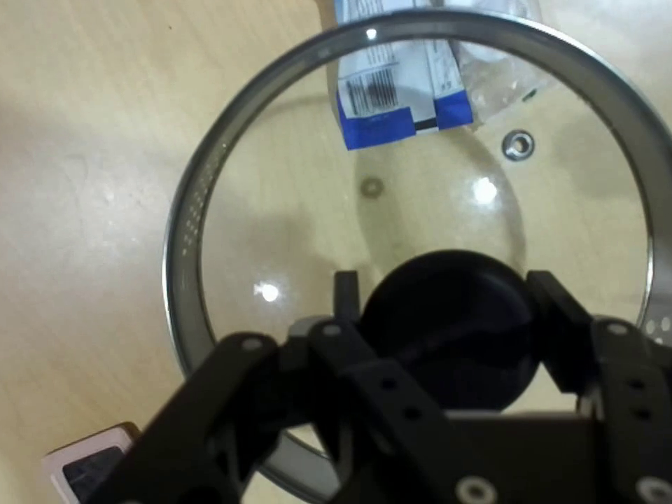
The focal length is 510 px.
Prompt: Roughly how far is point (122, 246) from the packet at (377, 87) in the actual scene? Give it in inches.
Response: 7.5

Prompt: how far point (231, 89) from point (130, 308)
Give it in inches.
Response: 6.3

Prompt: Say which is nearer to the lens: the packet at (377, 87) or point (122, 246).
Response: packet at (377, 87)

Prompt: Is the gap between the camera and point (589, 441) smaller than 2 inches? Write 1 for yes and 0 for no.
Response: 0

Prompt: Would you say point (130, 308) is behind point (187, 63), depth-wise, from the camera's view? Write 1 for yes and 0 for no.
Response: 1

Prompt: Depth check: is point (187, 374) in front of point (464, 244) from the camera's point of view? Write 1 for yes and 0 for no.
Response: 1

